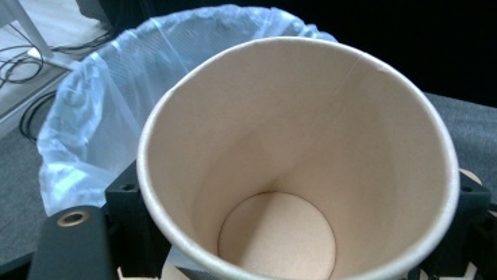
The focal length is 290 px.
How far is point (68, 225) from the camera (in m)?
0.070
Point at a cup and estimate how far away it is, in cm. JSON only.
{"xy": [296, 162], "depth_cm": 14.5}
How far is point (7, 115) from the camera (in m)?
1.482
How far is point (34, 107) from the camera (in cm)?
152.8
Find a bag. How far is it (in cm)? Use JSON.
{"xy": [93, 115], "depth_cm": 23.9}
